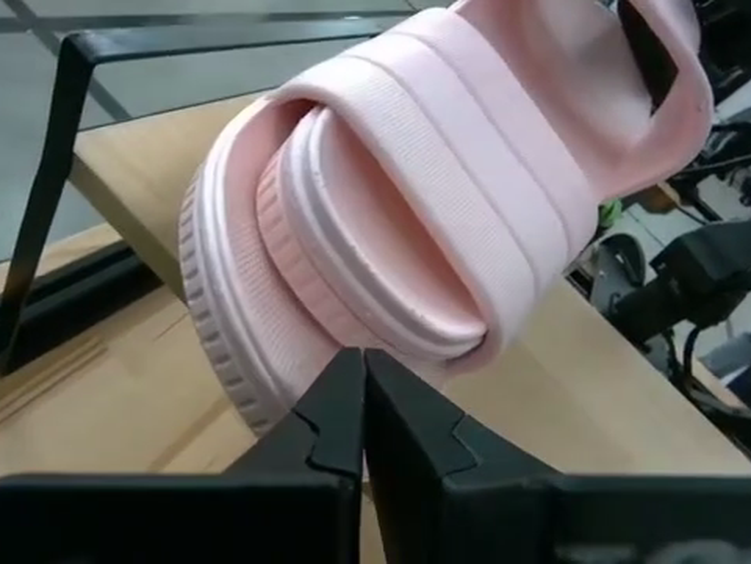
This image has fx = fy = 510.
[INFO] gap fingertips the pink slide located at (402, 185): 5 cm
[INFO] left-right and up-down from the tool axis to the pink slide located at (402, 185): right: 1 cm, up: 4 cm
